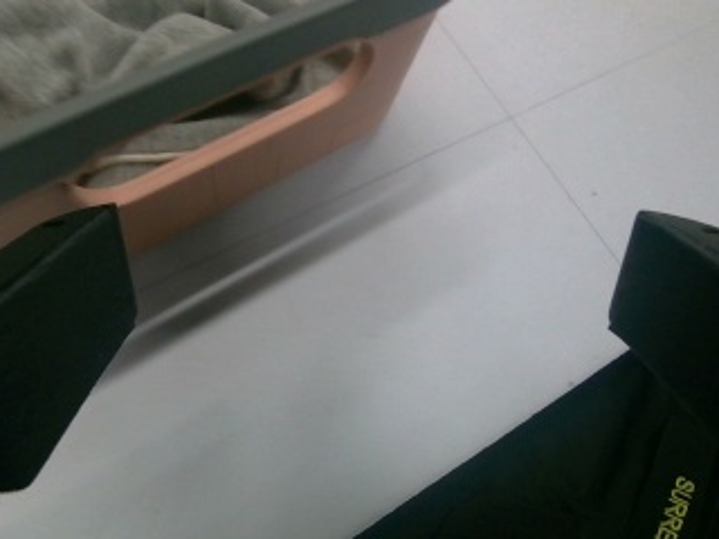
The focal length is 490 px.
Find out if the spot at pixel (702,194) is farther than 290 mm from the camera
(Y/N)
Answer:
N
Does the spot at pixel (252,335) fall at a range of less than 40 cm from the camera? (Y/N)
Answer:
Y
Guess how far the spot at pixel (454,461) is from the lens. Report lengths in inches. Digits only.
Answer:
6.6
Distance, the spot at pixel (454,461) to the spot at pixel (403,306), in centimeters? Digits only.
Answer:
5.7
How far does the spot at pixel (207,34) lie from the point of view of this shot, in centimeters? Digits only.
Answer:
13.2
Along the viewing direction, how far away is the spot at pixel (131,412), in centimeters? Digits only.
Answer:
15.7
